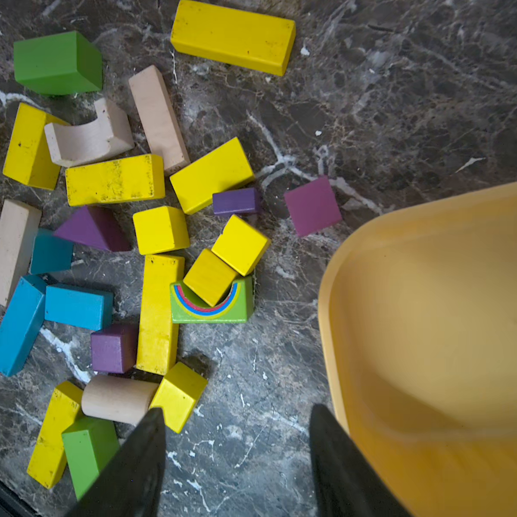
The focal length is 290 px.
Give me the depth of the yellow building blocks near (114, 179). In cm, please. Close to 22.9 cm.
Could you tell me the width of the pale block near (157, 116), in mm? I'd estimate 28 mm.
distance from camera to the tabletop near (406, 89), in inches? I'd estimate 7.9 in.
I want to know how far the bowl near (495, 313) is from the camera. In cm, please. Approximately 19.1 cm.
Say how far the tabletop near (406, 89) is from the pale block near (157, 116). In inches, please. They're about 7.2 in apart.
